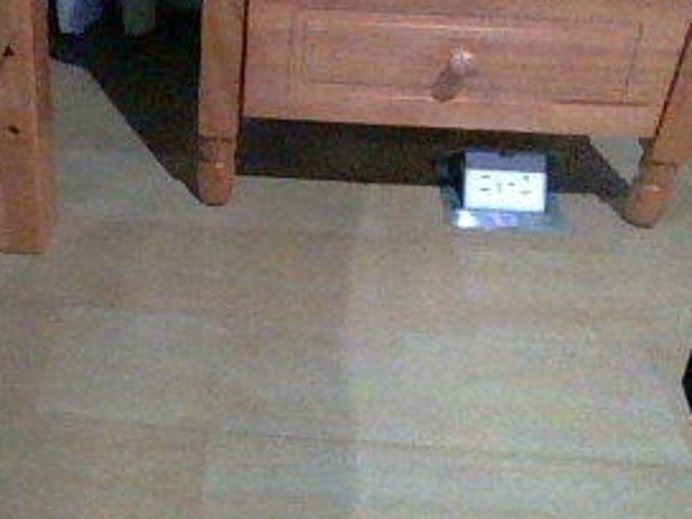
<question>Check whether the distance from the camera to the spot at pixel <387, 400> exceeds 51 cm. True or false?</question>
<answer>true</answer>
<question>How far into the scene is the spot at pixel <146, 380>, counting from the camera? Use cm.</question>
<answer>78.8 cm</answer>
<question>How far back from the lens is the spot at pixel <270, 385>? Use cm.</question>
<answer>80.2 cm</answer>
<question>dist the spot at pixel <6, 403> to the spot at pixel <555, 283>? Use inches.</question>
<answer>19.0 in</answer>
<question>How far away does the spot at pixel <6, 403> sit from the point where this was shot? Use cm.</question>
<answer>75.3 cm</answer>
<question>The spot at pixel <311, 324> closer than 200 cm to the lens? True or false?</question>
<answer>true</answer>
